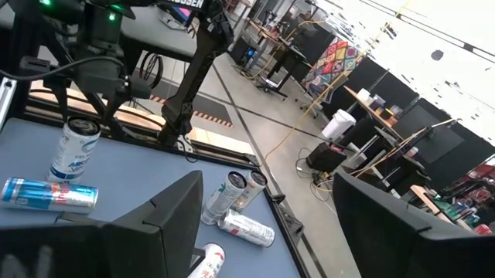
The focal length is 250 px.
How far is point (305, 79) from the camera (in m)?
5.343
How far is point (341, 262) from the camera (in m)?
2.286
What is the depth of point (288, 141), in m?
3.797
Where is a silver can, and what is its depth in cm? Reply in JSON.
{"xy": [236, 224], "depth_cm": 65.2}
